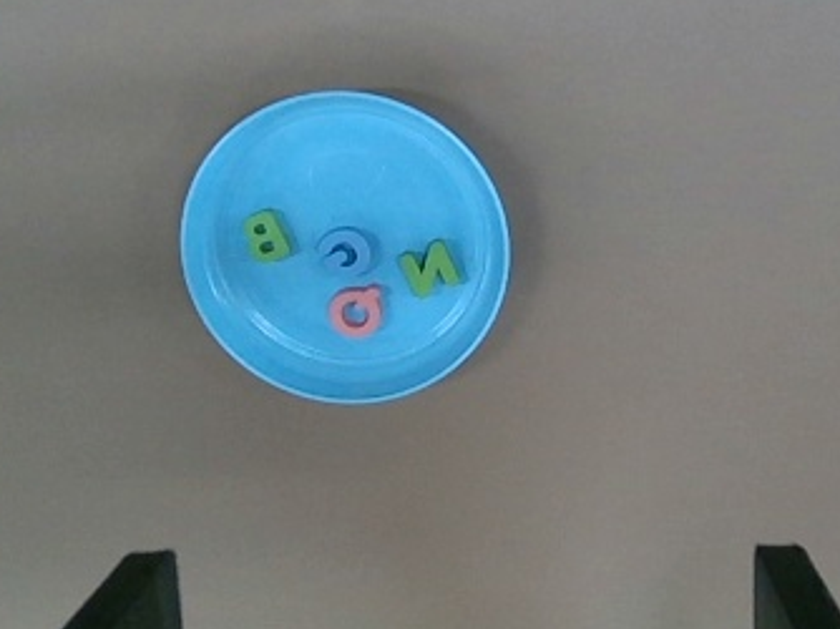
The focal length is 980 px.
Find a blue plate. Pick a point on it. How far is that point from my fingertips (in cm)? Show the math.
Where the fingertips would meet: pixel (467, 564), depth: about 16.4 cm
Blue plate: pixel (343, 232), depth: about 60.1 cm
Ahead = object depth - fingertip depth = 60.1 - 16.4 = 43.7 cm
Right of the fingertips: about -10.5 cm
Down from the fingertips: about -4.6 cm
Straight-line distance = sqrt(ahead^2 + right^2 + down^2) = sqrt(43.7^2 + (-10.5)^2 + (-4.6)^2) = 45.2 cm
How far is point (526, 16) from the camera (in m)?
0.575
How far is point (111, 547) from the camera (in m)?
0.670
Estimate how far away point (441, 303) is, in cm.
61.5
